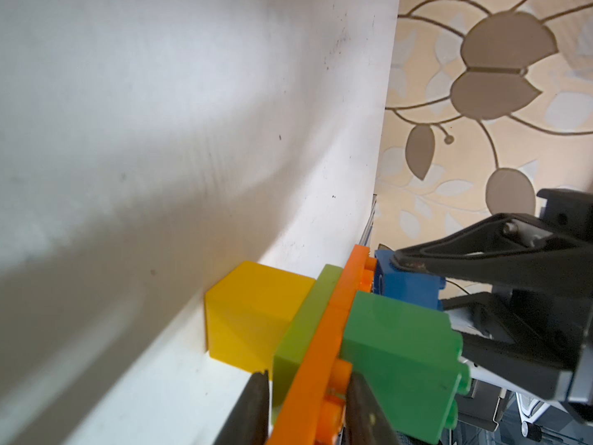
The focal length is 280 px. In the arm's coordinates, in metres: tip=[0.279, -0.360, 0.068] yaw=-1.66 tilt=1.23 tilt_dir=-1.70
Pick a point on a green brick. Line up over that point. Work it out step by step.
Green brick: at (290, 352)
Going straight down, the gripper lands at: (308, 386)
Error right in the image ≈ -0.003 m
Error up in the image ≈ 0.017 m
Image right, in the arm's axes = (cos(yaw), sin(yaw)) = (cos(-1.66), sin(-1.66)) = (-0.089, -0.996)
Image up, in the arm's axes = (-sin(yaw), cos(yaw)) = (0.996, -0.089)
Move = error right × image right + error up × image up = -0.003 × (-0.089, -0.996) + 0.017 × (0.996, -0.089) = (0.017, 0.001) m
Goal = tip + move = (0.279, -0.360) + (0.017, 0.001) = (0.296, -0.359) m
Distance to move = √(0.017² + 0.001²) = 0.017 m
Lined up to begin with (within 0.02 m)? 0.017 < 0.02, so yes
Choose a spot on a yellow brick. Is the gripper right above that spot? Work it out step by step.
Yellow brick: at (252, 304)
Going straight down, the gripper lands at: (308, 386)
Error right in the image ≈ 0.016 m, after correcting for the viewing angle (in raw pixels, the point is left of the landing spot)
Error up in the image ≈ 0.011 m
Image right, in the arm's axes = (cos(yaw), sin(yaw)) = (cos(-1.66), sin(-1.66)) = (-0.089, -0.996)
Image up, in the arm's axes = (-sin(yaw), cos(yaw)) = (0.996, -0.089)
Move = error right × image right + error up × image up = 0.016 × (-0.089, -0.996) + 0.011 × (0.996, -0.089) = (0.010, -0.017) m
Goal = tip + move = (0.279, -0.360) + (0.010, -0.017) = (0.289, -0.377) m
Distance to move = √(0.010² + (-0.017)²) = 0.01972 m
Lined up (within 0.02 m)? 0.01972 < 0.02, so yes
